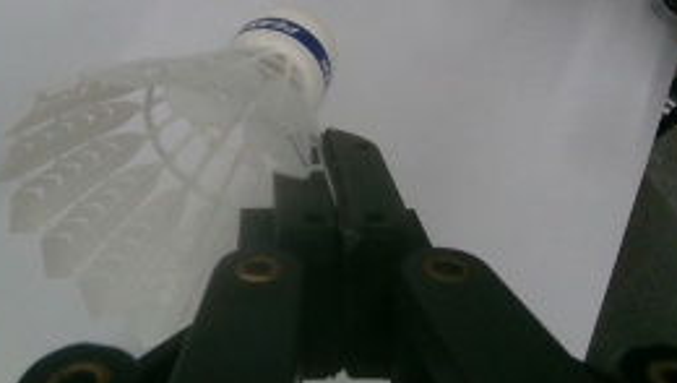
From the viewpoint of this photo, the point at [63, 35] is 9.1in away.
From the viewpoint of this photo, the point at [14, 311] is 7.9in away.
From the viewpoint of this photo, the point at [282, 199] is 3.6in away.
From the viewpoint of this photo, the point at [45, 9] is 9.1in away.
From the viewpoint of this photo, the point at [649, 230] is 18.0in away.
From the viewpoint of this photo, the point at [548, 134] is 12.7in away.
